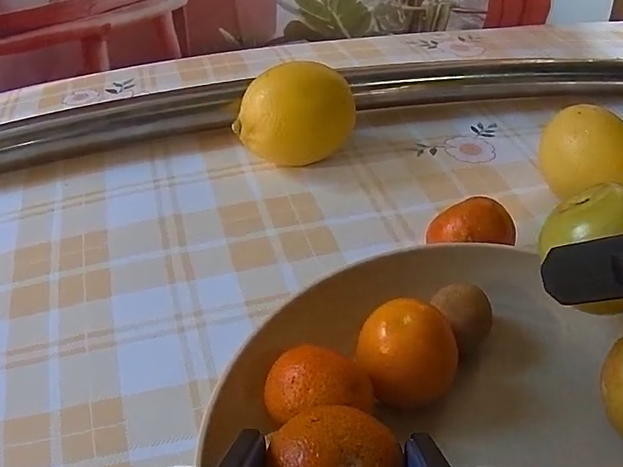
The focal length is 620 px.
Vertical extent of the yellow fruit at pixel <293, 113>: 4.9 cm
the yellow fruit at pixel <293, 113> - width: 5.9 cm
